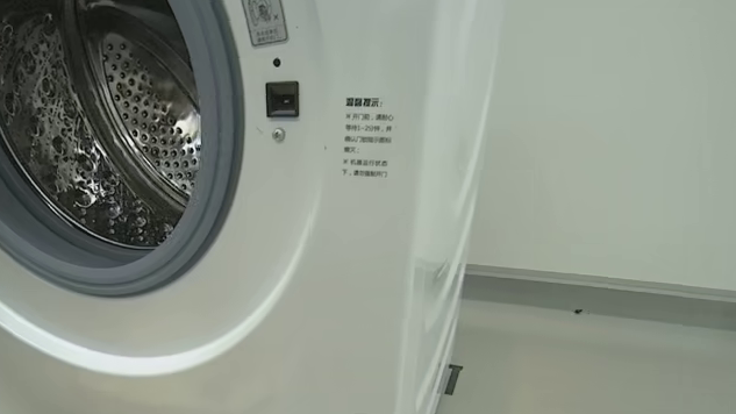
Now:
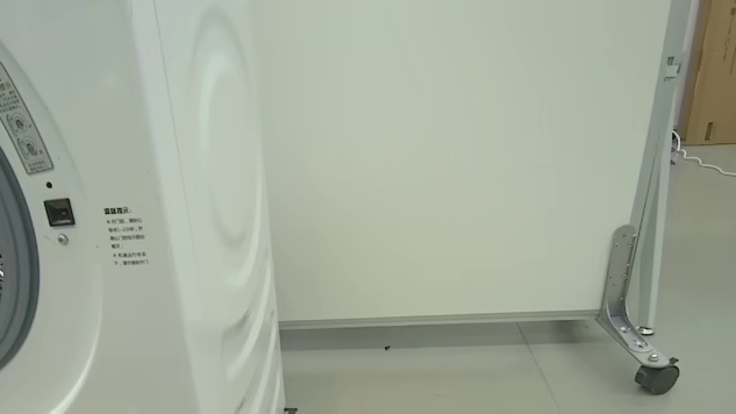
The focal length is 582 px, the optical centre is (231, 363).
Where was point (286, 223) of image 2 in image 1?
[485, 152]
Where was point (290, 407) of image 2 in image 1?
[455, 364]
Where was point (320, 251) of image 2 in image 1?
[519, 190]
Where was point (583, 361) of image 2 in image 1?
out of view
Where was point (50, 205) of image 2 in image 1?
[272, 89]
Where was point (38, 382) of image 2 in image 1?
[212, 302]
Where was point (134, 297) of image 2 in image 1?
[355, 216]
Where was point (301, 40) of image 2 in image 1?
out of view
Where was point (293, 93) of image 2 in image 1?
out of view
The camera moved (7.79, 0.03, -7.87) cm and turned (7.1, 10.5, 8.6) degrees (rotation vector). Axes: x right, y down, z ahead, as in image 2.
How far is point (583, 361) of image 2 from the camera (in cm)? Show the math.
In image 1: out of view, so can't triangulate
Estimated depth ~ 104.4 cm
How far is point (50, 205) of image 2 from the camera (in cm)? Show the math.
In image 1: (272, 89)
Lens distortion: small
Corrected for the turn = (272, 89) rotated by (-7.1, -10.5, -8.6) degrees = (131, 175)
Parallax in x = 131 - 50 = 81 px
Pixels from centre = 131 - 231 = -100 px
Depth = (focal length * move right - pixels from centre * move ahead) / parallax = (582 * 7.79 - (-100) * (-7.87)) / 81 = (4533.78 - 787) / 81 = 3746.78 / 81 = 46.3 cm
